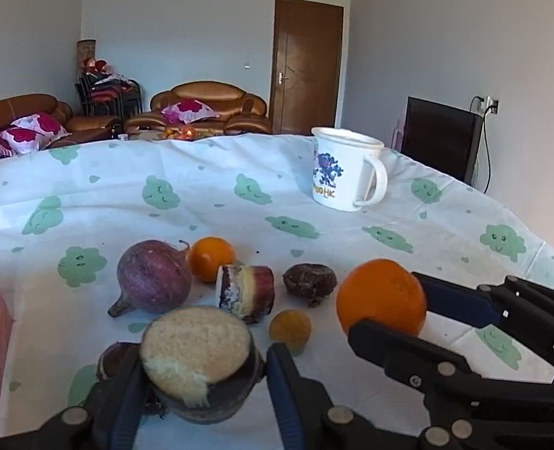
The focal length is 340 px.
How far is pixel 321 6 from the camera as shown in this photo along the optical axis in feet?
12.095

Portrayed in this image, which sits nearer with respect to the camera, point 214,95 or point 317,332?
point 317,332

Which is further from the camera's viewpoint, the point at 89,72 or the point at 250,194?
the point at 89,72

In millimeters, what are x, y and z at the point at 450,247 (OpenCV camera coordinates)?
(219, 21, 378)

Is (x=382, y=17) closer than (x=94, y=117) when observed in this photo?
Yes

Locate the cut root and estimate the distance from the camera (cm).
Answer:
[196,353], 9.2 cm

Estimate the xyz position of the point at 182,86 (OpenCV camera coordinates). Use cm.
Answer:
(-105.0, -169.4, 366.0)

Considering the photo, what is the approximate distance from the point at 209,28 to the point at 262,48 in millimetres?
711

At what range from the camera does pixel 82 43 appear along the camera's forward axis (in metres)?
3.515

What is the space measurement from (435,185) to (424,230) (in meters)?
0.112

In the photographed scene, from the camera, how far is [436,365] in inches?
4.22

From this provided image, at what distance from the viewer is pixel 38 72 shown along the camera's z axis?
2.772m

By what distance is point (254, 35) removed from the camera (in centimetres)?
379.3

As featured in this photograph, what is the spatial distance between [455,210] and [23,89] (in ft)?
12.557

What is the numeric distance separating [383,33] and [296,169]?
3197 mm

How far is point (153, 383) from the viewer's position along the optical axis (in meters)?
0.090

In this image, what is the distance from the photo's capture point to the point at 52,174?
0.344 metres

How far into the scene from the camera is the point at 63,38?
3108 mm
